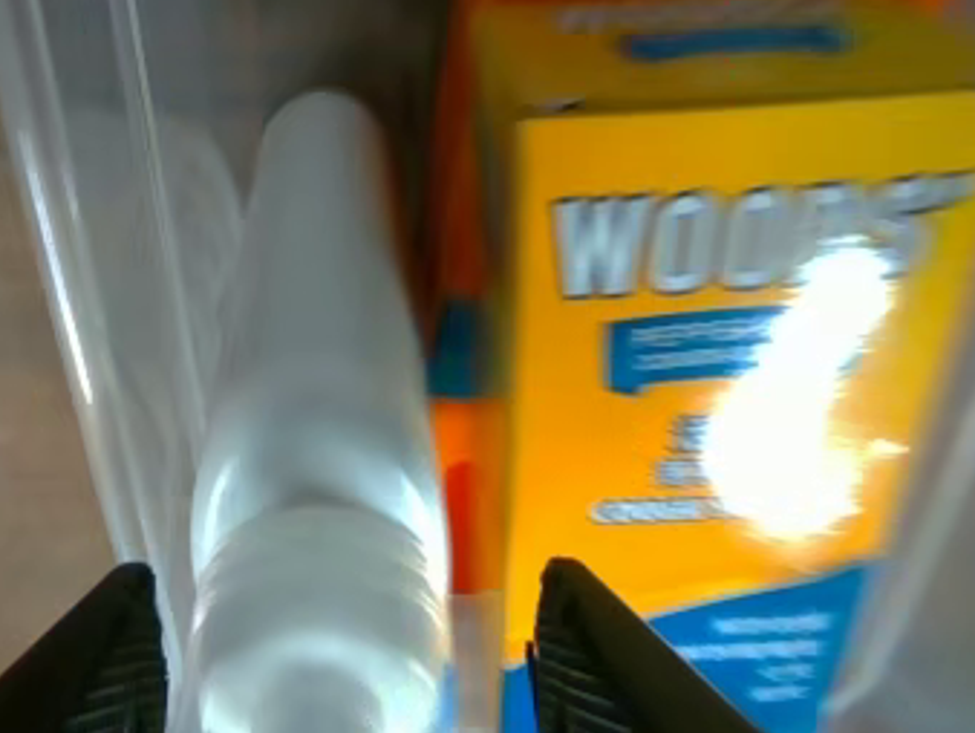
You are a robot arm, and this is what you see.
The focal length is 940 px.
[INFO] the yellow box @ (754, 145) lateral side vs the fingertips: Right.
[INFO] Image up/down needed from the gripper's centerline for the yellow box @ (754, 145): Up.
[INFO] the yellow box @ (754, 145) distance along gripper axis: 25 millimeters.
